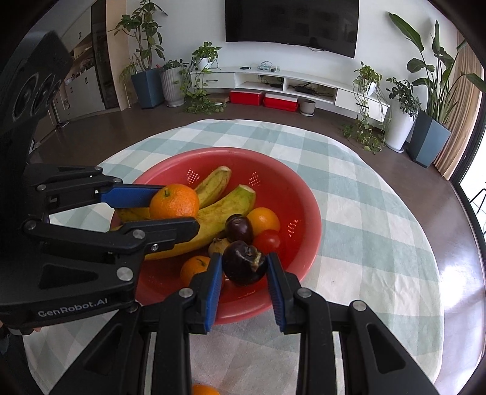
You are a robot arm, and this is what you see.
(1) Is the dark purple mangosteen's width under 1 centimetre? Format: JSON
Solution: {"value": false}
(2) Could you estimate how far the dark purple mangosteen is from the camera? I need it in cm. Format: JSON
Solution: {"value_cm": 10.9}
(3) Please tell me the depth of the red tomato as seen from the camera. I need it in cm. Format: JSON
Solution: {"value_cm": 15.4}
